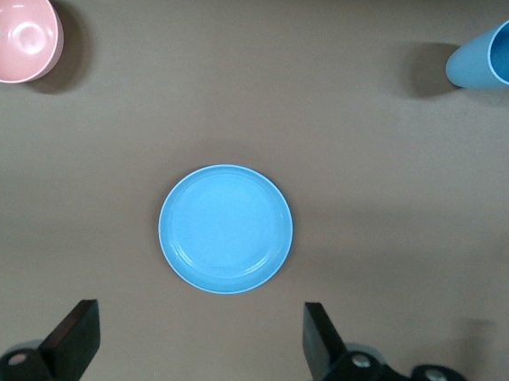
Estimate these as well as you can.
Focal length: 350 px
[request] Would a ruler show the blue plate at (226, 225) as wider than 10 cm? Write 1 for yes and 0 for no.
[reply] 1
